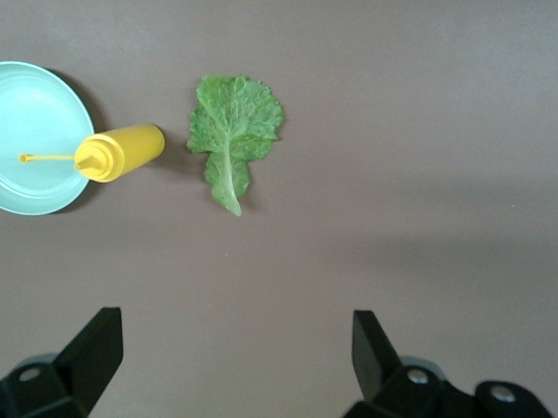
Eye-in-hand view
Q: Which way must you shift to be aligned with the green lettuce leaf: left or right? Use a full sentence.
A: Relative to my fingers, the green lettuce leaf is on my left.
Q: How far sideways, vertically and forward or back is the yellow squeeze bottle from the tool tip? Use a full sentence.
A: To bring the fingertips to the yellow squeeze bottle, the gripper must move 13.8 centimetres left, 5.6 centimetres up and 21.6 centimetres forward.
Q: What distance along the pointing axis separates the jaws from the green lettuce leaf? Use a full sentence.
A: Measured along the approach axis, the fingertips are short of the green lettuce leaf by 33.7 centimetres.
